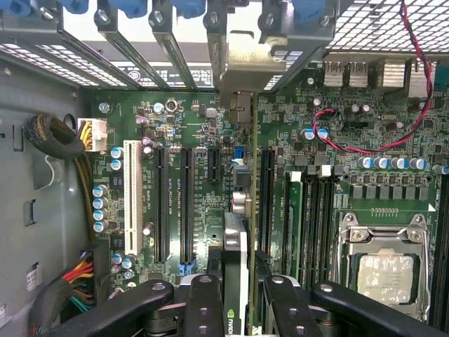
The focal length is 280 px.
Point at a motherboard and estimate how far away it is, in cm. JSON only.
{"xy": [346, 217], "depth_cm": 21.7}
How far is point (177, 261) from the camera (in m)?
0.220
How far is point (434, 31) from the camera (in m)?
0.141
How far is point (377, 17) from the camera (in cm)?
12.6
